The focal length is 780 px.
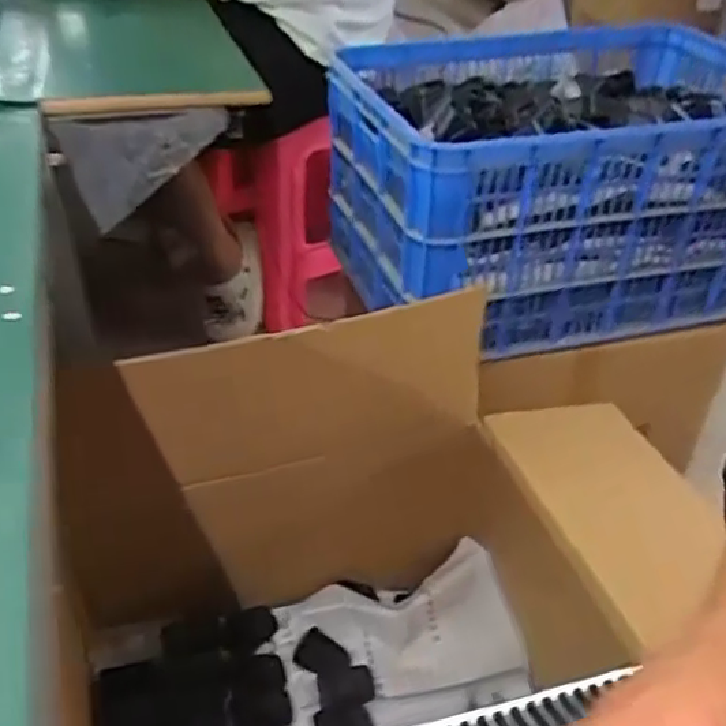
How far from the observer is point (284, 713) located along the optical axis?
0.866m

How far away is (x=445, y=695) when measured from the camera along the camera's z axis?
899 millimetres

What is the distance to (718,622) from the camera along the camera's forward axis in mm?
248

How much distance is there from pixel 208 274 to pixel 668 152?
3.742ft

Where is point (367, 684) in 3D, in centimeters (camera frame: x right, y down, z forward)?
(0.5, 36.7, 88.3)

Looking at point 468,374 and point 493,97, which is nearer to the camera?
point 468,374

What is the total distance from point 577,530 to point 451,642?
216mm

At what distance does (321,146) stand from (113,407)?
0.805 metres

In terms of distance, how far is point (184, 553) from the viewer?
95.2 centimetres

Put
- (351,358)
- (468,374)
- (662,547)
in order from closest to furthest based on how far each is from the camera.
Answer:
(351,358) < (468,374) < (662,547)

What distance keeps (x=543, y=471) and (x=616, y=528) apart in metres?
0.138

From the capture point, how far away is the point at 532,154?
0.858m

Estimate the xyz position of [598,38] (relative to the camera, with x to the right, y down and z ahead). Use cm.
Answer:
(35.2, -48.5, 119.7)

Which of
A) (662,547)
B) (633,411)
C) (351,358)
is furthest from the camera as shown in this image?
(633,411)

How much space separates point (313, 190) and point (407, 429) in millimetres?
816

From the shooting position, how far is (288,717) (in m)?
0.862

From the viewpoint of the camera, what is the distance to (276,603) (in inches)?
38.43

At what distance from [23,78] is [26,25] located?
341 millimetres

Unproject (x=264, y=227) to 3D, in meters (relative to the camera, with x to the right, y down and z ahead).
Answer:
(-0.202, -0.274, 1.590)

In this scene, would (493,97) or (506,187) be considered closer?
(506,187)

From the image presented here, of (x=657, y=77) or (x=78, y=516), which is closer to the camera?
(x=78, y=516)

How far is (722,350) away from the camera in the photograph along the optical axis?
3.710 ft

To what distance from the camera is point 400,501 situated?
971 mm
